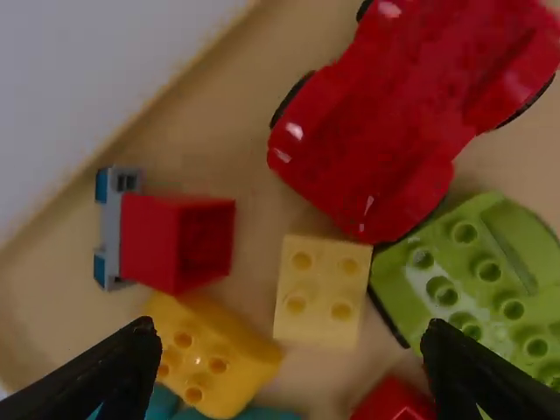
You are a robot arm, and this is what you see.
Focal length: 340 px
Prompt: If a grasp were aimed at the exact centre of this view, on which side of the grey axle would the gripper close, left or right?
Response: right

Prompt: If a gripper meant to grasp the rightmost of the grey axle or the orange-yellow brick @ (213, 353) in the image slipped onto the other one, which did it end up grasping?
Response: the grey axle

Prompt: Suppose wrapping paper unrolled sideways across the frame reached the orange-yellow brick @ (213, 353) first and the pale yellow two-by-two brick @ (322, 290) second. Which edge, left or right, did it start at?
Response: left

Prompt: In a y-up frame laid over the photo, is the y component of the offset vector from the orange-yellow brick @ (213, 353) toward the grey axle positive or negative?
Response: positive

